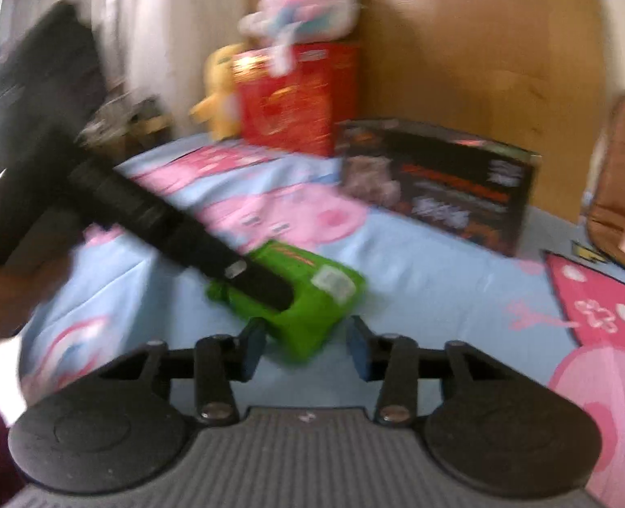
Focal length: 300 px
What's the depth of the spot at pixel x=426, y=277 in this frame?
8.0 inches
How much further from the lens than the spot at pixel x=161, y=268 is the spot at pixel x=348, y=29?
7.0 inches
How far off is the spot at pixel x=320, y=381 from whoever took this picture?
5.4 inches
